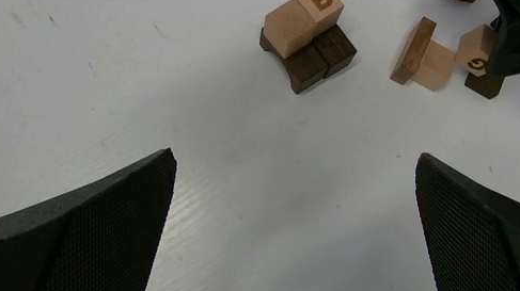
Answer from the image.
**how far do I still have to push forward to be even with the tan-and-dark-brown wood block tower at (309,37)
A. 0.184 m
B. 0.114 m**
A.

